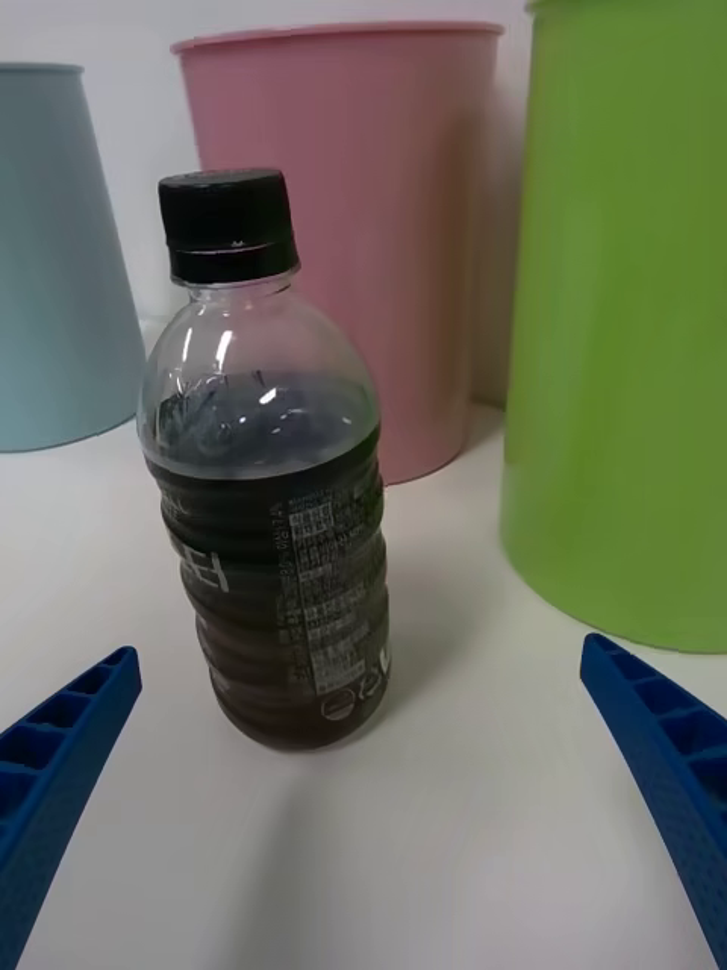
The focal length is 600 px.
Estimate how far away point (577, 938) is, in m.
0.16
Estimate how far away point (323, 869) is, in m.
0.18
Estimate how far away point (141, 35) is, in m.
0.47
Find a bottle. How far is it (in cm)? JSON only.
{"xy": [271, 485], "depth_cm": 14.6}
